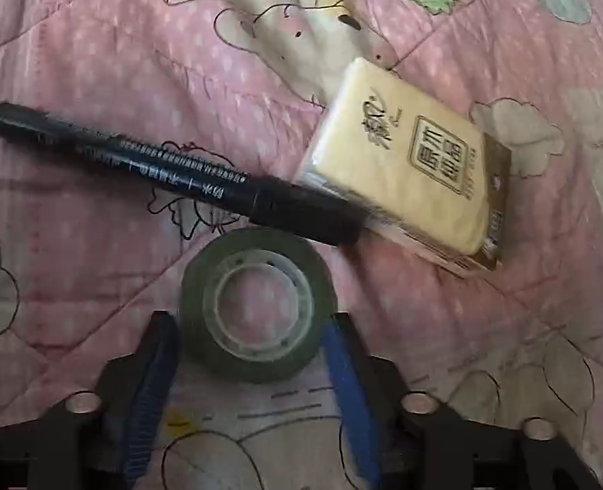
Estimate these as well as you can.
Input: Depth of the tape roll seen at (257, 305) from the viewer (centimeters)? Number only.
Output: 13.3
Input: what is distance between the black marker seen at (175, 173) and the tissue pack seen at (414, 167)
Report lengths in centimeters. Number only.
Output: 7.5
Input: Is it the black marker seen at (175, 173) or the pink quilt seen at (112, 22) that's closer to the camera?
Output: black marker
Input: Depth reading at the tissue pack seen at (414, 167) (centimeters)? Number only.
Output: 12.9
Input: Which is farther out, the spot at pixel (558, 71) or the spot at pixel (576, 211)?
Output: spot at pixel (558, 71)
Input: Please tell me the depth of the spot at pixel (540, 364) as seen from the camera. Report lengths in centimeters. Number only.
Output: 15.3
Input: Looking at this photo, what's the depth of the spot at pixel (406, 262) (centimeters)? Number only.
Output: 14.9
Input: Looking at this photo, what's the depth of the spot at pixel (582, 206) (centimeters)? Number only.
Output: 18.2
